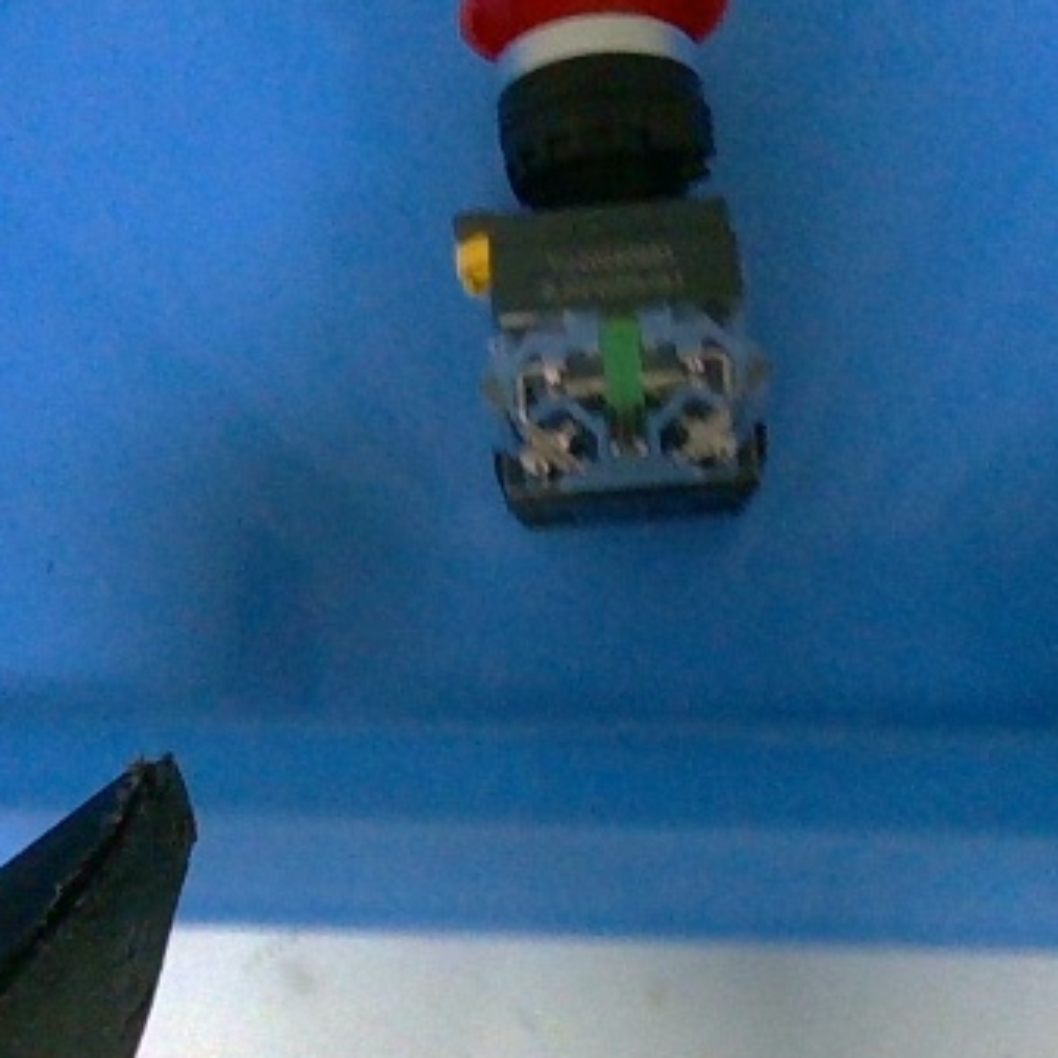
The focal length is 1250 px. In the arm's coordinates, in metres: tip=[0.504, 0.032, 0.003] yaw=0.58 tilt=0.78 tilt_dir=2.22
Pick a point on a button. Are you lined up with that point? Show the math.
Button: pixel (608, 242)
Where the gripper would land if it went straight down: (649, 800)
Offset right in the image: about -0.006 m
Offset up in the image: about 0.075 m
Image right, in the arm's axes = (cos(yaw), sin(yaw)) = (cos(0.58), sin(0.58)) = (0.836, 0.548)
Image up, in the arm's axes = (-sin(yaw), cos(yaw)) = (-0.548, 0.836)
Move = offset right * image right + offset up * image up = -0.006 * (0.836, 0.548) + 0.075 * (-0.548, 0.836) = (-0.046, 0.059) m
Goal = tip + move = (0.504, 0.032) + (-0.046, 0.059) = (0.458, 0.091) m
Distance to move = sqrt((-0.046)^2 + 0.059^2) = 0.075 m
Lined up (within 0.02 m)? 0.075 >= 0.02, so no
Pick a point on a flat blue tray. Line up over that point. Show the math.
Flat blue tray: pixel (29, 374)
Where the gripper would land if it went straight down: (649, 800)
Offset right in the image: about -0.102 m
Offset up in the image: about 0.068 m
Image right, in the arm's axes = (cos(yaw), sin(yaw)) = (cos(0.58), sin(0.58)) = (0.836, 0.548)
Image up, in the arm's axes = (-sin(yaw), cos(yaw)) = (-0.548, 0.836)
Move = offset right * image right + offset up * image up = -0.102 * (0.836, 0.548) + 0.068 * (-0.548, 0.836) = (-0.123, 0.001) m
Goal = tip + move = (0.504, 0.032) + (-0.123, 0.001) = (0.381, 0.033) m
Distance to move = sqrt((-0.123)^2 + 0.001^2) = 0.123 m
Lined up before moving (within 0.02 m)? 0.123 >= 0.02, so no
